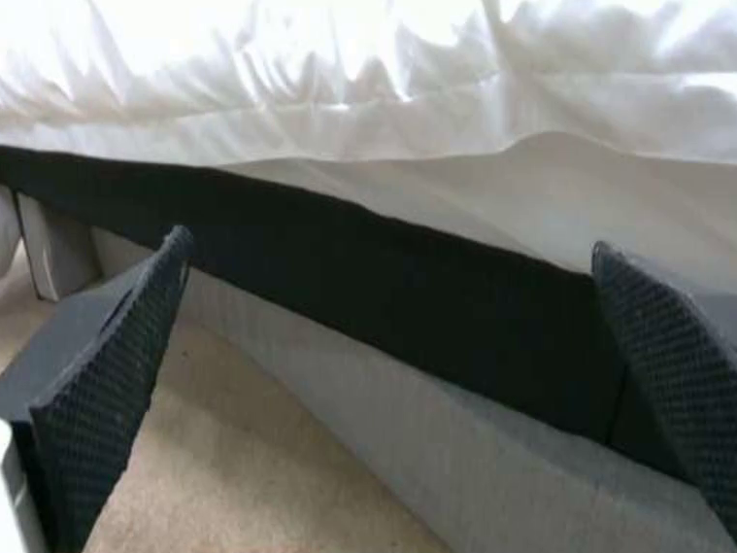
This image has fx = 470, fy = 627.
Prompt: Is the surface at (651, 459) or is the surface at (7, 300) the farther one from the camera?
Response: The surface at (7, 300)

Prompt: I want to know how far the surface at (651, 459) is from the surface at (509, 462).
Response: Around 11.9 cm

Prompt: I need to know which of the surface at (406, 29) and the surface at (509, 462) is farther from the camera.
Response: The surface at (509, 462)

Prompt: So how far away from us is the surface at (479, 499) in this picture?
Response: Around 49.8 cm

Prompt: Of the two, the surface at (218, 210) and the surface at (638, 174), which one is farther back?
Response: The surface at (218, 210)

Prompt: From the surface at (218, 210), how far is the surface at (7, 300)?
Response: Around 59.1 cm

